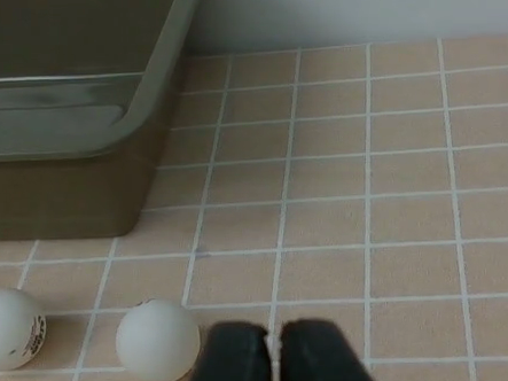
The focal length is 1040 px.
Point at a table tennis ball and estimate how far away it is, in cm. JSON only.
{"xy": [2, 334], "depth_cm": 50.2}
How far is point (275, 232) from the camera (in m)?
0.575
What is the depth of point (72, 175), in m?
0.542
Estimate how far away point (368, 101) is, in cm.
65.8
